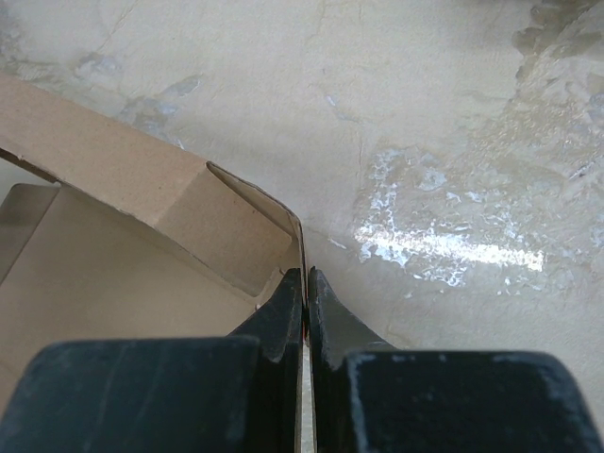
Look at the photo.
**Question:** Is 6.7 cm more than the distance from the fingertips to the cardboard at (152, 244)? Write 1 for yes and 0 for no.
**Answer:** 0

